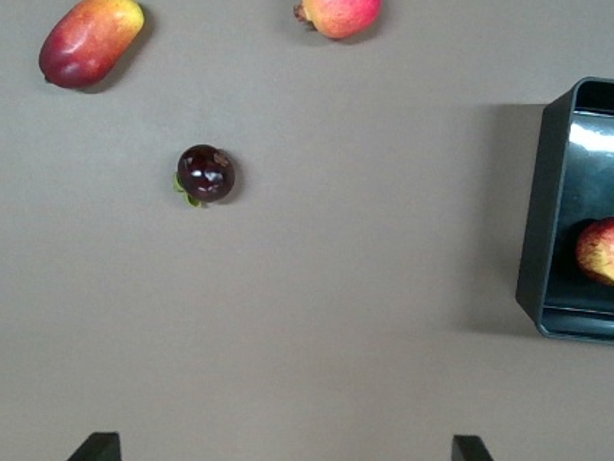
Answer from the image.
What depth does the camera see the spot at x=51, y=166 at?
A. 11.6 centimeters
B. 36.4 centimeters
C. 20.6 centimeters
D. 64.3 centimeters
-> D
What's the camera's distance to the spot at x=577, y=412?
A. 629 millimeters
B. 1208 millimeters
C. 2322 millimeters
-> A
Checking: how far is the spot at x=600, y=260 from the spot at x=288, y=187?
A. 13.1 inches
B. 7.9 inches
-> A
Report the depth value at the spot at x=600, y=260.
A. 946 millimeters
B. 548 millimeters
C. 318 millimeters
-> B
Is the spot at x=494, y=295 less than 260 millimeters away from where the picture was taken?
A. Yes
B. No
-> B
